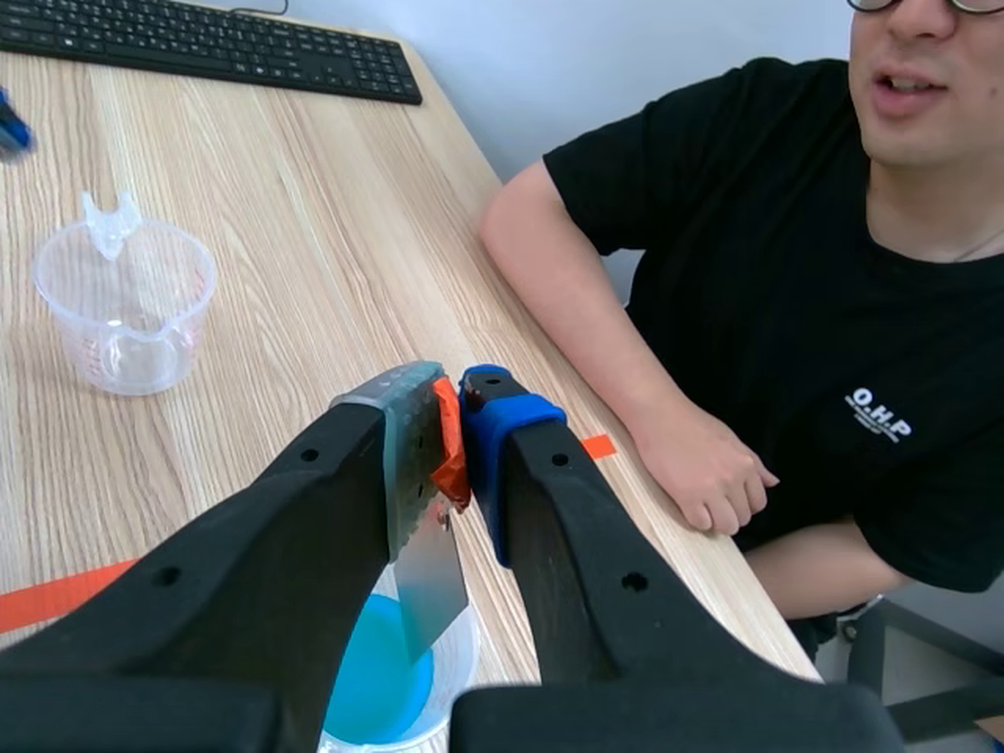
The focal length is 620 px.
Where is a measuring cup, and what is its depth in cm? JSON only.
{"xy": [105, 262], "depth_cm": 39.4}
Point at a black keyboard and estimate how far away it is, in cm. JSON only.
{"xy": [151, 35], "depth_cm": 61.6}
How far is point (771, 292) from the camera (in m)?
0.55
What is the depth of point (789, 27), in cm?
71.7
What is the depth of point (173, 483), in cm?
38.2
